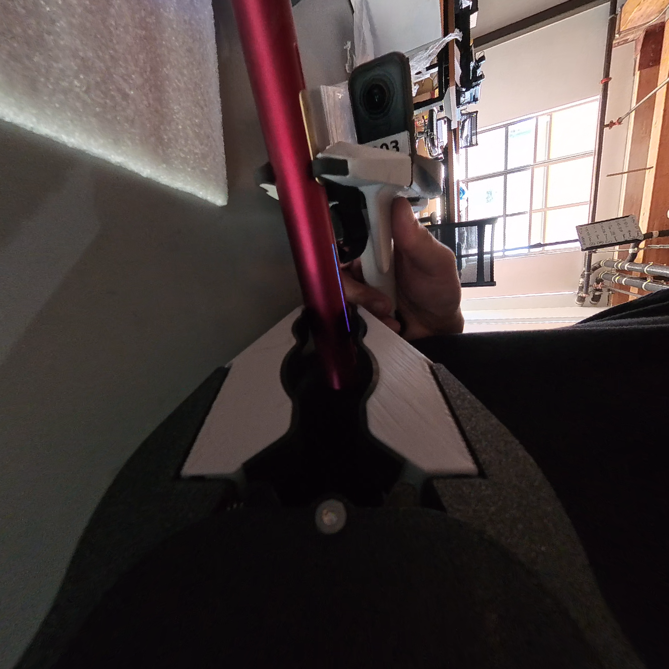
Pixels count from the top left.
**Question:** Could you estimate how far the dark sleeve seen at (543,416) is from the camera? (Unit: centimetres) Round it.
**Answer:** Maybe 18 centimetres.

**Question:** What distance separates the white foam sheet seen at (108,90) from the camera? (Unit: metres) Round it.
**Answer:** 0.09 metres from the camera.

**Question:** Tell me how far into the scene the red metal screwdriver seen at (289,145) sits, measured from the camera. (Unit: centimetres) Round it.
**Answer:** About 11 centimetres from the camera.

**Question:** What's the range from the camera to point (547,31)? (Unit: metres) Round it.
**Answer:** About 4.31 metres from the camera.

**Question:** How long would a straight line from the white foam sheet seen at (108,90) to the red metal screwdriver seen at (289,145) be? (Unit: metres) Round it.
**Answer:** It's about 0.06 metres.

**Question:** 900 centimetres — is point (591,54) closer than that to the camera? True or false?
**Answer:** True.

